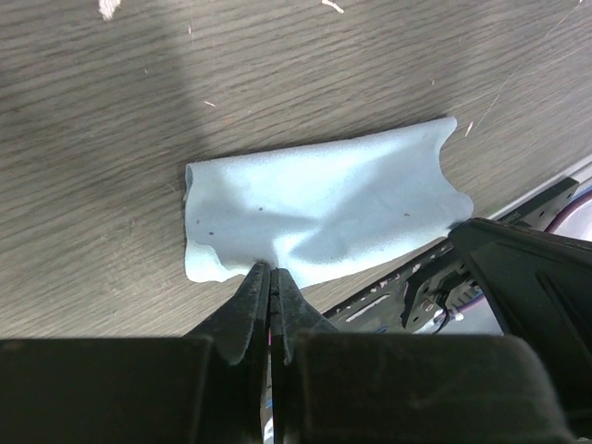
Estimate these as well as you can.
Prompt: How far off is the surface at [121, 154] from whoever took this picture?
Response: Estimated at 11.2 cm.

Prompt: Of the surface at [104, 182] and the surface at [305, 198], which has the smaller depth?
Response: The surface at [104, 182] is nearer the lens.

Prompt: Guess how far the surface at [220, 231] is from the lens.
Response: It's roughly 15.1 cm from the lens.

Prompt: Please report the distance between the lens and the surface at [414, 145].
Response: 18.8 cm, roughly.

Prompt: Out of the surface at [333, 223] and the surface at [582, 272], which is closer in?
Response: The surface at [582, 272], by the look of it.

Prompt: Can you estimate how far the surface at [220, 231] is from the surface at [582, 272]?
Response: Estimated: 13.2 cm.

